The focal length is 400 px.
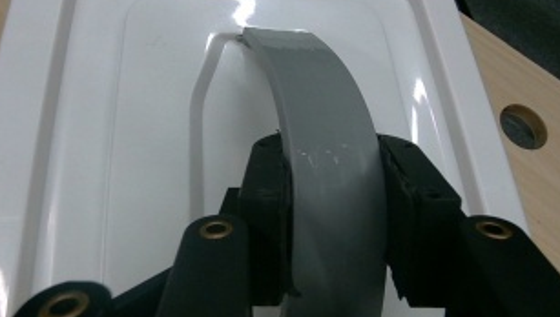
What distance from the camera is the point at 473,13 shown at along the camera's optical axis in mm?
1300

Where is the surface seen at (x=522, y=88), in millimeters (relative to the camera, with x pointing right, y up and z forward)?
(246, 71, 386)

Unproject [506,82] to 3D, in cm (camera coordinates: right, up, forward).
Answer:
(22.9, 7.7, 38.6)

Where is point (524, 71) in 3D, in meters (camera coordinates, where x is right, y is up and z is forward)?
(0.255, 0.090, 0.395)

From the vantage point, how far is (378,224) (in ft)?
0.281

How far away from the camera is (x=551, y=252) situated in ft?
1.052

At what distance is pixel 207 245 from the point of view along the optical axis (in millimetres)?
67

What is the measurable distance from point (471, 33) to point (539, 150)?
0.140 m

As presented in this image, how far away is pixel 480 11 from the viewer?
130.7cm

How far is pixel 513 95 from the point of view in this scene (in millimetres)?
381

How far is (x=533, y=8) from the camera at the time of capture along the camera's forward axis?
135.5cm

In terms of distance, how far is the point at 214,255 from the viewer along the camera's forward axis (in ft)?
0.211

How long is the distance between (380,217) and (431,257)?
0.048ft

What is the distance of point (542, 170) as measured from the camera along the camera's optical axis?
0.350 metres
